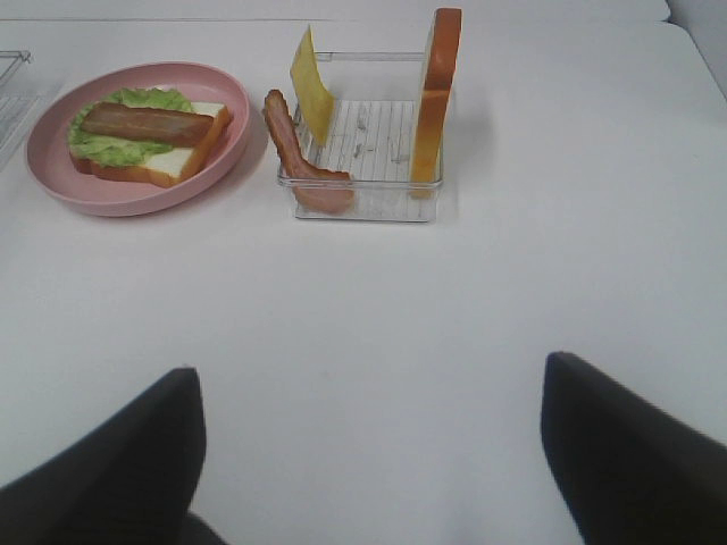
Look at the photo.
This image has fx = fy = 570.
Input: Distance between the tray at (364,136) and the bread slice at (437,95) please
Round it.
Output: 15 centimeters or so.
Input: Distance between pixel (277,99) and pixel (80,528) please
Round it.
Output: 41 centimeters or so.
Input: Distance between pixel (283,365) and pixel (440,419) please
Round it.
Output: 11 centimeters or so.
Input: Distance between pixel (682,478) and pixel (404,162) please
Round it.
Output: 47 centimeters or so.
